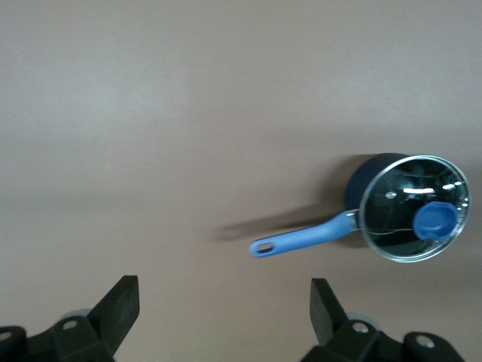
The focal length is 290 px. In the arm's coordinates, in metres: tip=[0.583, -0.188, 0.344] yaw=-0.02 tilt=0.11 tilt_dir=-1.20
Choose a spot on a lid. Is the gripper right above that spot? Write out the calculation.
Lid: pixel (414, 207)
Spot straight below the gripper: (228, 182)
Gap right in the image ≈ 0.278 m
Gap up in the image ≈ -0.029 m
Image right, in the arm's axes = (cos(yaw), sin(yaw)) = (cos(-0.02), sin(-0.02)) = (1.000, -0.020)
Image up, in the arm's axes = (-sin(yaw), cos(yaw)) = (0.020, 1.000)
Move = gap right × image right + gap up × image up = 0.278 × (1.000, -0.020) + (-0.029) × (0.020, 1.000) = (0.277, -0.035) m
Goal = tip + move = (0.583, -0.188) + (0.277, -0.035) = (0.860, -0.223) m
Distance to move = √(0.277² + (-0.035)²) = 0.279 m
Lined up (within 0.02 m)? 0.279 ≥ 0.02, so no
